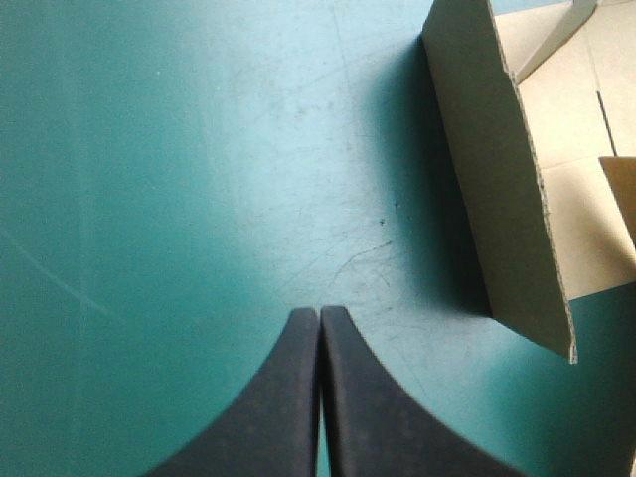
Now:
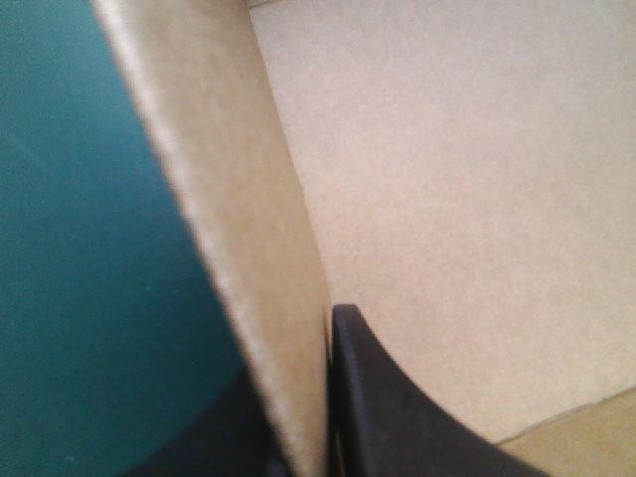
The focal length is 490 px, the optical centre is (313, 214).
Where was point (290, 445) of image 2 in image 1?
on the gripper
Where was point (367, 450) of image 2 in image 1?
on the gripper
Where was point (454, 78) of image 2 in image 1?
out of view
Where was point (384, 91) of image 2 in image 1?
out of view
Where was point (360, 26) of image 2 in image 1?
out of view
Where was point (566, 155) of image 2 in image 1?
out of view
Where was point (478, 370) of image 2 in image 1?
out of view
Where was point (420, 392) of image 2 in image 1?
on the gripper
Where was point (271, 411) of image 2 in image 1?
on the gripper
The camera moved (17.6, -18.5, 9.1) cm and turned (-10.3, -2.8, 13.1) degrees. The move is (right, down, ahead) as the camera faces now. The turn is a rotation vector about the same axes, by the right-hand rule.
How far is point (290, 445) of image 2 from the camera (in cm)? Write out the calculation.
In image 1: it moves with the camera, so can't triangulate
Estimated depth ≈ 6.7 cm
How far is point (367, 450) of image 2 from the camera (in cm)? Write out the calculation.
In image 1: it moves with the camera, so can't triangulate
Estimated depth ≈ 6.3 cm
